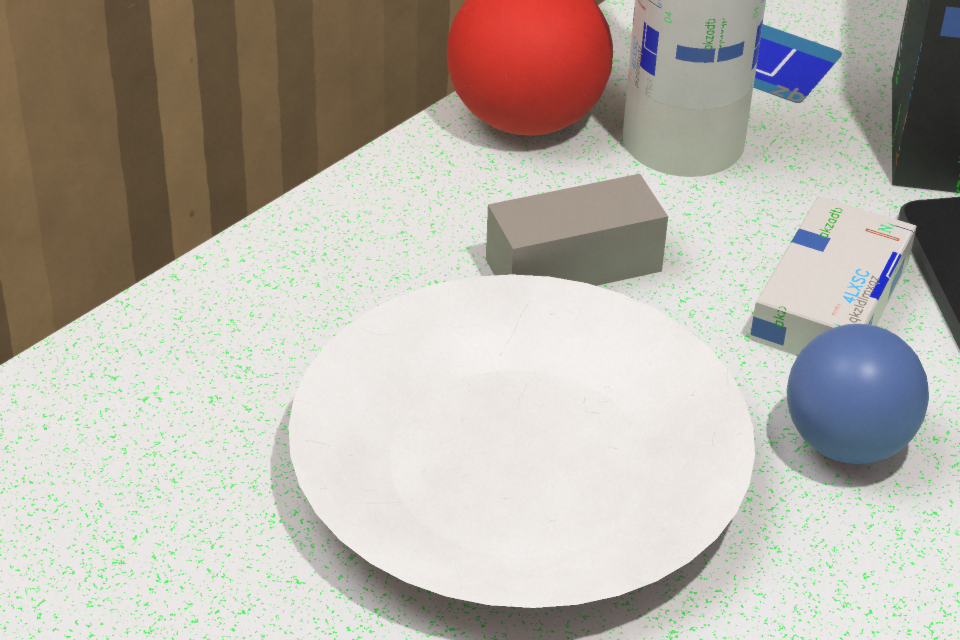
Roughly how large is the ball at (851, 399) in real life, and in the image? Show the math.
Real size ≈ 5.6 cm
Edge pixels: (808, 443), (907, 344)
Apparent size = √((907 − 808)² + (443 − 344)²) = 140 px
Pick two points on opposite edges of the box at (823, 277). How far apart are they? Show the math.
Real size ≈ 5.0 cm
Edge pixels: (782, 256), (884, 308)
Apparent size = √((884 − 782)² + (308 − 256)²) = 114 px
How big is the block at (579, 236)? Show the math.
Real size ≈ 8.3 cm
Edge pixels: (486, 256), (667, 219)
Apparent size = √((667 − 486)² + (256 − 219)²) = 185 px
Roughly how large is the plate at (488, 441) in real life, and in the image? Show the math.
Real size ≈ 18.4 cm
Edge pixels: (289, 441), (753, 441)
Apparent size = 753 − 289 = 464 px
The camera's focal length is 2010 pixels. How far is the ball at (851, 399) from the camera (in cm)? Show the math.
Depth = focal length × real size / apparent size = 2010 × 5.6 / 140 = 80.4 cm
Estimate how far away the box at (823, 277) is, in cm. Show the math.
Depth = focal length × real size / apparent size = 2010 × 5.0 / 114 = 88.2 cm
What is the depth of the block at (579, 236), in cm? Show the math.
Depth = focal length × real size / apparent size = 2010 × 8.3 / 185 = 90.2 cm
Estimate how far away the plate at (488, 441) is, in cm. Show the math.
Depth = focal length × real size / apparent size = 2010 × 18.4 / 464 = 79.7 cm
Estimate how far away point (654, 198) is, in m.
0.899
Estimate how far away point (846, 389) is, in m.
0.788
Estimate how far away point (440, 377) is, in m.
0.848
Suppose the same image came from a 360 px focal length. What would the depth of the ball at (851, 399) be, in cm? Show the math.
Depth = focal length × real size / apparent size = 360 × 5.6 / 140 = 14.4 cm
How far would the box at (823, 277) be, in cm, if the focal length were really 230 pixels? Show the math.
Depth = focal length × real size / apparent size = 230 × 5.0 / 114 = 10.1 cm
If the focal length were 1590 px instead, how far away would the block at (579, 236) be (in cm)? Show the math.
Depth = focal length × real size / apparent size = 1590 × 8.3 / 185 = 71.3 cm
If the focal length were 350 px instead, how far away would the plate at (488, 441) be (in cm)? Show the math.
Depth = focal length × real size / apparent size = 350 × 18.4 / 464 = 13.9 cm
